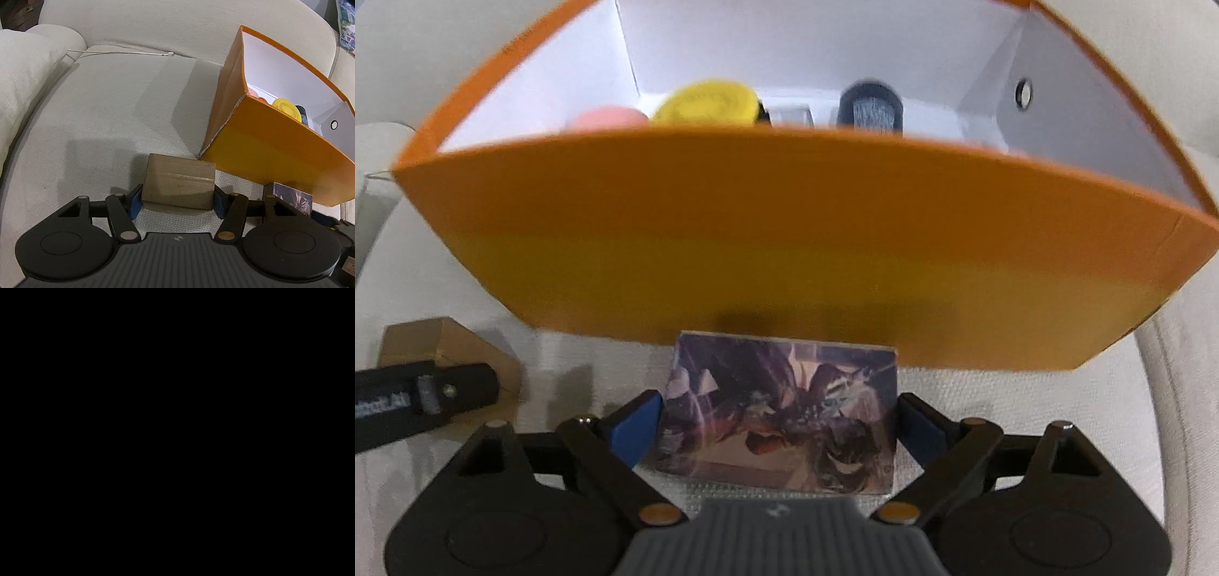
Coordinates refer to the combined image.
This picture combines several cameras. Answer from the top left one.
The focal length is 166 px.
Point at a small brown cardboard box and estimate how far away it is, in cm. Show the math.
Location: (180, 184)
Opposite edges: (145, 179), (214, 189)
Size in the image = √((214 - 145)² + (189 - 179)²) = 70 px
Actual size ≈ 5.4 cm
Depth = focal length × actual size / size in the image = 166 × 5.4 / 70 = 12.8 cm
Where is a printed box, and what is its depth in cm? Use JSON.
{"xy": [288, 197], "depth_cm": 18.0}
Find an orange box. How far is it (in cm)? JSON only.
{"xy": [266, 150], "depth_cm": 14.5}
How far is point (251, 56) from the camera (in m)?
0.253
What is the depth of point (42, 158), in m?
0.183
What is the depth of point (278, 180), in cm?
18.3
